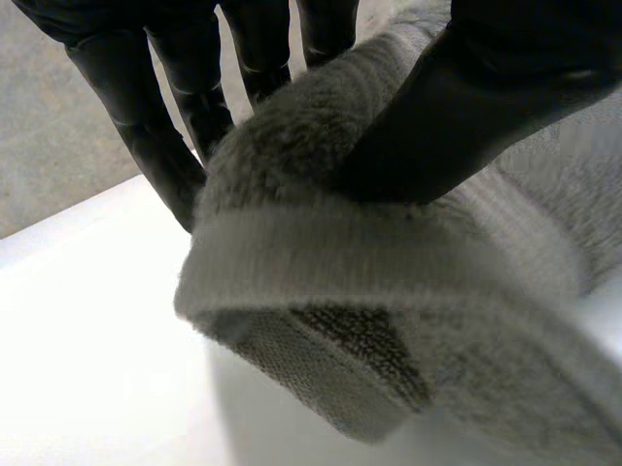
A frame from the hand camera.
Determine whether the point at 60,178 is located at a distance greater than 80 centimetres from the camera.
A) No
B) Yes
A
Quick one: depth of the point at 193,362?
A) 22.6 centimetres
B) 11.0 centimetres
A
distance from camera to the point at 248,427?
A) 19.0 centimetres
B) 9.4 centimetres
A
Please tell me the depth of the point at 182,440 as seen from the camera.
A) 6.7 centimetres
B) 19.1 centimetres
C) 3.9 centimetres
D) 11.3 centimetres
B
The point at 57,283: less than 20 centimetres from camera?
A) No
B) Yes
A
